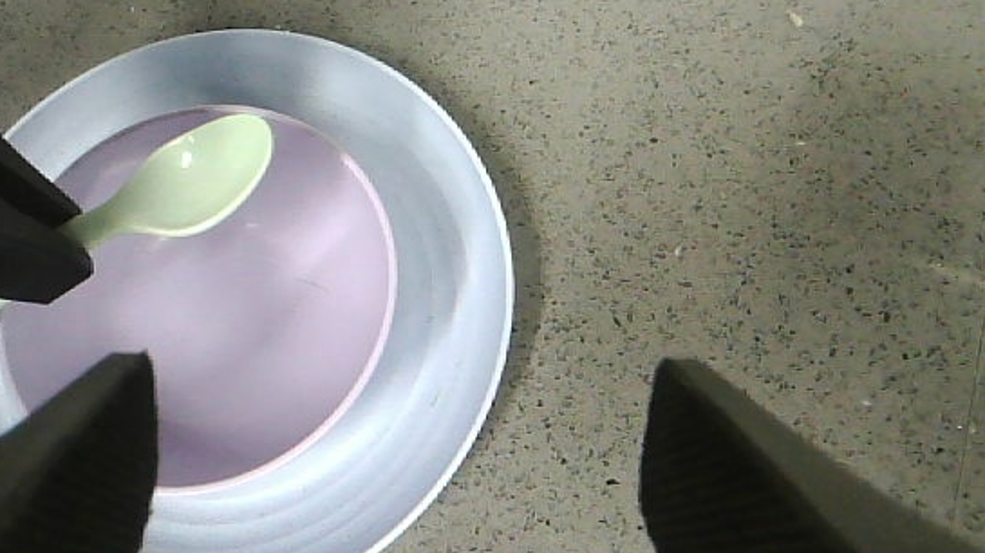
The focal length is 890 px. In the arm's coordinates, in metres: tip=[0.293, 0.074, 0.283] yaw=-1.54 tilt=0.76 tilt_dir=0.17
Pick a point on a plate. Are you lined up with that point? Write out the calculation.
Plate: pixel (246, 546)
Going straight down, the gripper lands at: (470, 498)
Gap right in the image ≈ -0.076 m
Gap up in the image ≈ -0.018 m
Image right, in the arm's axes = (cos(yaw), sin(yaw)) = (cos(-1.54), sin(-1.54)) = (0.031, -1.000)
Image up, in the arm's axes = (-sin(yaw), cos(yaw)) = (1.000, 0.031)
Move = gap right × image right + gap up × image up = -0.076 × (0.031, -1.000) + (-0.018) × (1.000, 0.031) = (-0.020, 0.075) m
New position = tip + move = (0.293, 0.074) + (-0.020, 0.075) = (0.273, 0.149) m
Distance to move = √((-0.020)² + 0.075²) = 0.078 m
Lined up (within 0.02 m)? 0.078 ≥ 0.02, so no
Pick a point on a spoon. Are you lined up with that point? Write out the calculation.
Spoon: pixel (201, 176)
Going straight down, the gripper lands at: (470, 498)
Gap right in the image ≈ -0.080 m
Gap up in the image ≈ 0.091 m
Image right, in the arm's axes = (cos(yaw), sin(yaw)) = (cos(-1.54), sin(-1.54)) = (0.031, -1.000)
Image up, in the arm's axes = (-sin(yaw), cos(yaw)) = (1.000, 0.031)
Move = gap right × image right + gap up × image up = -0.080 × (0.031, -1.000) + 0.091 × (1.000, 0.031) = (0.089, 0.083) m
New position = tip + move = (0.293, 0.074) + (0.089, 0.083) = (0.382, 0.157) m
Distance to move = √(0.089² + 0.083²) = 0.122 m
Lined up (within 0.02 m)? 0.122 ≥ 0.02, so no
